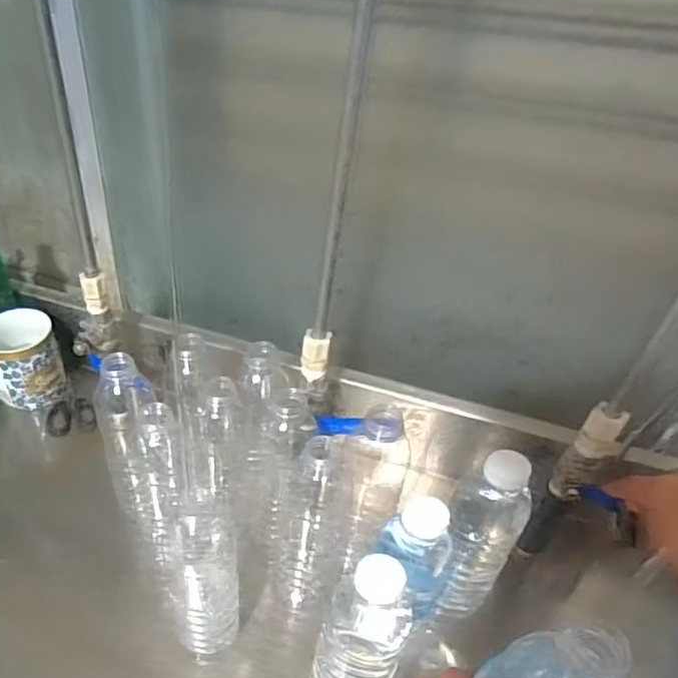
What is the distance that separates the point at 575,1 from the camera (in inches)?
30.40

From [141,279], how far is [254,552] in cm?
42.5

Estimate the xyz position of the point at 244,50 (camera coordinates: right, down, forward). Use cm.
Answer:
(-13.2, -35.5, 85.4)

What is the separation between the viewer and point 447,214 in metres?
0.708

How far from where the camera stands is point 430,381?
0.758 metres

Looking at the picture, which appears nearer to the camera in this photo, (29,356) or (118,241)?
(29,356)

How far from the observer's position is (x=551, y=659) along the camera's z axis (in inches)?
13.11

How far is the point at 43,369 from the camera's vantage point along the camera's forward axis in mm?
713

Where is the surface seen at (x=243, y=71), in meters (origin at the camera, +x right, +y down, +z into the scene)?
(-0.135, -0.334, 0.864)

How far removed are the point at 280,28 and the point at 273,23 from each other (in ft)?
0.034

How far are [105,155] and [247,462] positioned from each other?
40.4cm

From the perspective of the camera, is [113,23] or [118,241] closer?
[113,23]

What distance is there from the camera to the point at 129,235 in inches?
31.43

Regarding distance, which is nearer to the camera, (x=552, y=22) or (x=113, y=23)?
(x=113, y=23)

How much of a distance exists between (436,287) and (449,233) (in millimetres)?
58

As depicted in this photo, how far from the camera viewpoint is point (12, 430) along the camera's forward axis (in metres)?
0.762

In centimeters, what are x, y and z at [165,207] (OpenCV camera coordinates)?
(-22.9, -16.3, 80.5)

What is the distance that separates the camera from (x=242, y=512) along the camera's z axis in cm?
60.6

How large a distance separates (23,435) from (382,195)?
54.6 cm

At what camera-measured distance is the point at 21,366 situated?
0.691 meters

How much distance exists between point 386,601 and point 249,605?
0.251 metres
